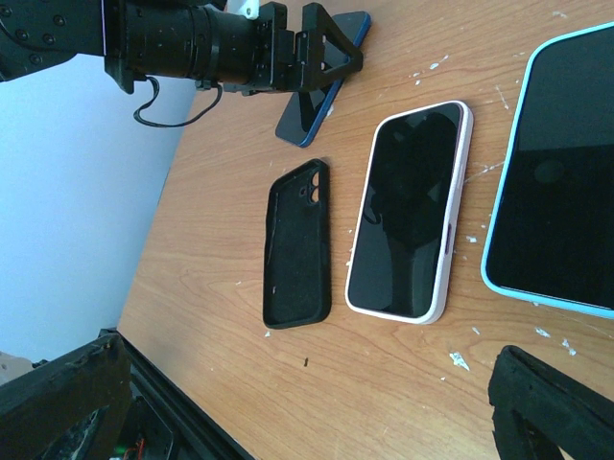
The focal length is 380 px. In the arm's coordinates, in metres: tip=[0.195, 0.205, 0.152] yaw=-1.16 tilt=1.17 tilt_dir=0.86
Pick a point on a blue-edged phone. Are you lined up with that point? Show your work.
Blue-edged phone: pixel (549, 253)
Where the gripper would land if lowered vertically: (524, 389)
Error right in the image ≈ 0.031 m
Error up in the image ≈ 0.059 m
Image right, in the arm's axes = (cos(yaw), sin(yaw)) = (cos(-1.16), sin(-1.16)) = (0.399, -0.917)
Image up, in the arm's axes = (-sin(yaw), cos(yaw)) = (0.917, 0.399)
Move = error right × image right + error up × image up = 0.031 × (0.399, -0.917) + 0.059 × (0.917, 0.399) = (0.066, -0.005) m
Goal = tip + move = (0.195, 0.205) + (0.066, -0.005) = (0.261, 0.200) m
Length of the move = √(0.066² + (-0.005)²) = 0.066 m
Lined up (within 0.02 m)? 0.066 ≥ 0.02, so no
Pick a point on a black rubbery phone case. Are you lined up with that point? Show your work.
Black rubbery phone case: pixel (297, 244)
Where the gripper would land if lowered vertically: (524, 389)
Error right in the image ≈ -0.157 m
Error up in the image ≈ 0.130 m
Image right, in the arm's axes = (cos(yaw), sin(yaw)) = (cos(-1.16), sin(-1.16)) = (0.399, -0.917)
Image up, in the arm's axes = (-sin(yaw), cos(yaw)) = (0.917, 0.399)
Move = error right × image right + error up × image up = -0.157 × (0.399, -0.917) + 0.130 × (0.917, 0.399) = (0.057, 0.196) m
Goal = tip + move = (0.195, 0.205) + (0.057, 0.196) = (0.252, 0.401) m
Length of the move = √(0.057² + 0.196²) = 0.204 m
Lined up (within 0.02 m)? 0.204 ≥ 0.02, so no
